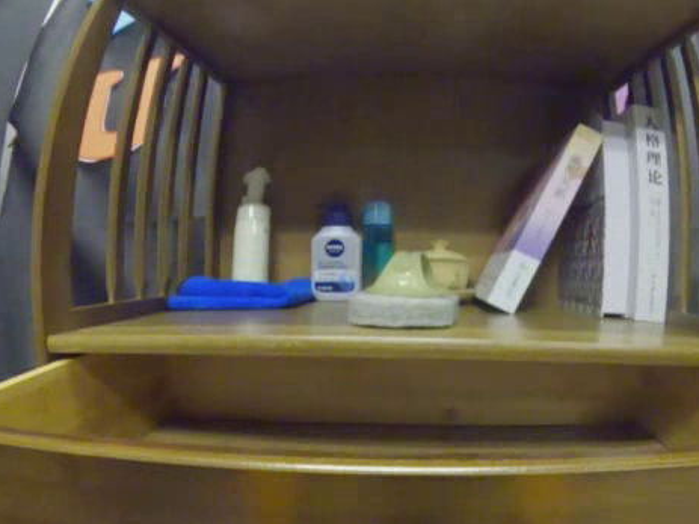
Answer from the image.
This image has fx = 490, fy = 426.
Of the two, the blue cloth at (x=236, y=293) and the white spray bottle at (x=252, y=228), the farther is the white spray bottle.
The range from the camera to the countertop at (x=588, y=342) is 27 cm.
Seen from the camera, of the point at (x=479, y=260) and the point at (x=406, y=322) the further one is the point at (x=479, y=260).
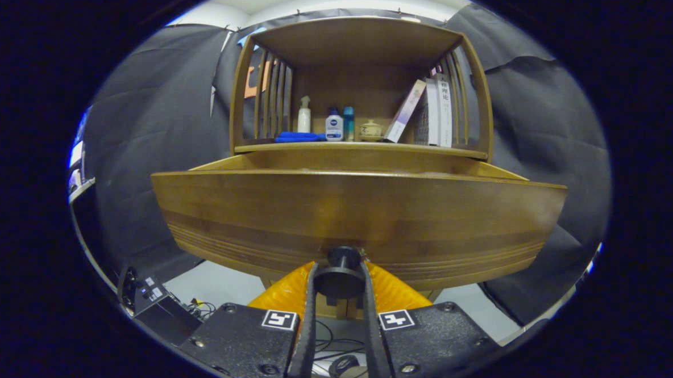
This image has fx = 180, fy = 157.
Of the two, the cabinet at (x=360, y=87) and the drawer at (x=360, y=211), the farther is the cabinet.
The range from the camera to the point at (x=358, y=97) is 58 cm.
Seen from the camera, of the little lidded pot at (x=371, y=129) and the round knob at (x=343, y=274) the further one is the little lidded pot.
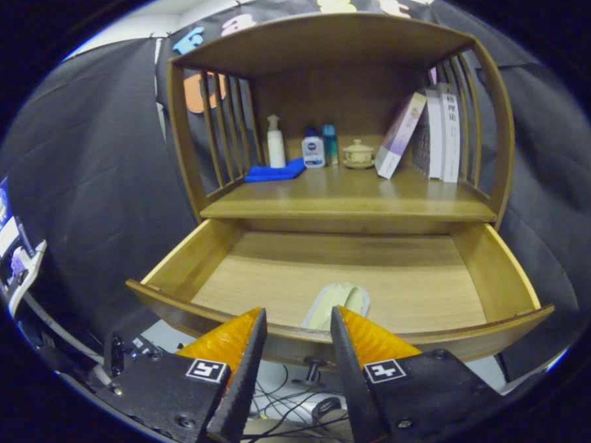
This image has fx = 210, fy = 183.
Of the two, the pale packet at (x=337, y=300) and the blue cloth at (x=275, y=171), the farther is the blue cloth.
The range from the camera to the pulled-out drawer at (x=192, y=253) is 33 cm.
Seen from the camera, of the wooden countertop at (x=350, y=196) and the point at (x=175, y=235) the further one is the point at (x=175, y=235).
